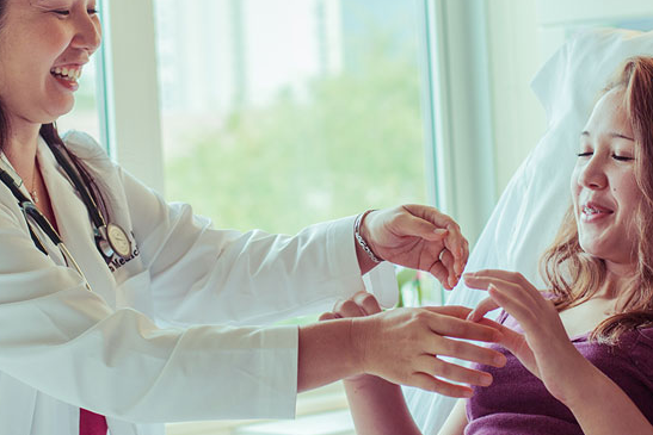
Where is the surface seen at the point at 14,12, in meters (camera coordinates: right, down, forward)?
(-0.39, -0.26, 1.57)

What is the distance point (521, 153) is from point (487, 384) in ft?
5.23

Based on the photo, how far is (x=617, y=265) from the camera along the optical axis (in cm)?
168

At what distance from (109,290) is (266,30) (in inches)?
46.7

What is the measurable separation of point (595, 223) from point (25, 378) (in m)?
0.75

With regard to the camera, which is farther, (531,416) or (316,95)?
(316,95)

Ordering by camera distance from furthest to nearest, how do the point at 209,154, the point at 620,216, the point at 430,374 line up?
1. the point at 209,154
2. the point at 620,216
3. the point at 430,374

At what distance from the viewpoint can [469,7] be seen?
3.00 metres

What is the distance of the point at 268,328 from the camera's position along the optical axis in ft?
4.63

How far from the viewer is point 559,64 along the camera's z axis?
2024 millimetres

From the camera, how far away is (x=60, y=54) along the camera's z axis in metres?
1.61

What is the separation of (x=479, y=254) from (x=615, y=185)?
0.47m

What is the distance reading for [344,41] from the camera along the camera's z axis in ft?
9.37

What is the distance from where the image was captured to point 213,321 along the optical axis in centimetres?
195

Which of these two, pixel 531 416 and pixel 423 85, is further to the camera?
pixel 423 85

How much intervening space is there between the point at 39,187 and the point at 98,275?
15 cm

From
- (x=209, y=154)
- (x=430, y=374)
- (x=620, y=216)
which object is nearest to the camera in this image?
(x=430, y=374)

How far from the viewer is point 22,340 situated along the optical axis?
1.38 metres

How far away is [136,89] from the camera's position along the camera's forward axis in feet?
8.22

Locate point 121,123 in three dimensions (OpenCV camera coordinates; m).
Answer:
(-0.41, -0.19, 2.48)

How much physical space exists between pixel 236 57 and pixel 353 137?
13.9 inches

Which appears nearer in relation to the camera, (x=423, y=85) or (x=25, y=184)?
(x=25, y=184)

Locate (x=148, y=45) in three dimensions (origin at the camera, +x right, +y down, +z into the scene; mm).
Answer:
(-359, -347, 2523)
